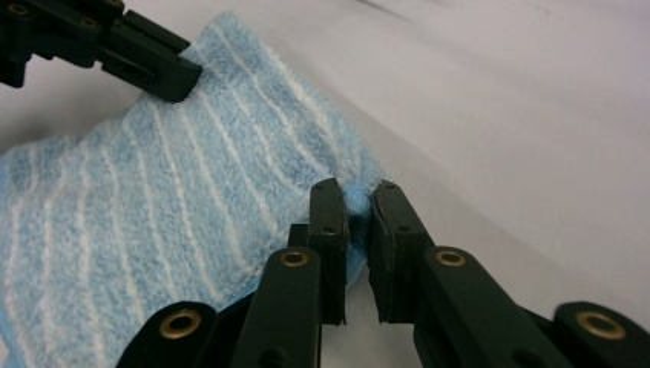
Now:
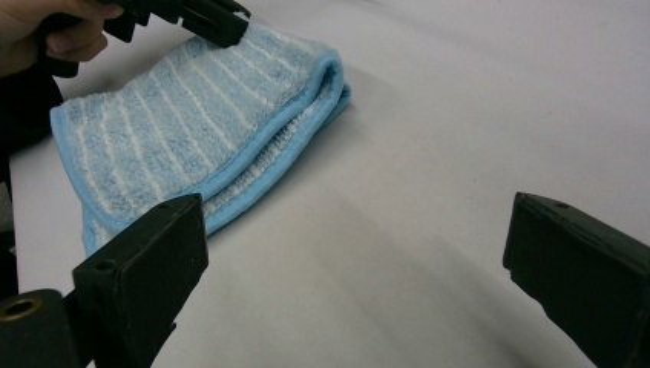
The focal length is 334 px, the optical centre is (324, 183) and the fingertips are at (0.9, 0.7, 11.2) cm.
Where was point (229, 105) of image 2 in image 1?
[219, 210]
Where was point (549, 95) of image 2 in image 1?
out of view
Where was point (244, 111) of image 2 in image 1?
[239, 228]
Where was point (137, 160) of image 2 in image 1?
[79, 286]
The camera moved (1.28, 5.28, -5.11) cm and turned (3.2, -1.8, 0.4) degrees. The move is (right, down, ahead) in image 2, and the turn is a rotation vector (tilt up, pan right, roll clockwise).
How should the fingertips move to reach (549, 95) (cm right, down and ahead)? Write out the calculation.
Same point in image 1: out of view, so can't triangulate
Estimated depth ~ 16.1 cm
Right of the camera ~ 11.0 cm
Down from the camera ~ -4.3 cm
Offset = (right, down, depth) - fingertips = (11.0, -4.3, 16.1) - (0.9, 0.7, 11.2) = (10.1, -5.0, 4.9) cm
If I closed now, would that point be between the fingertips? no
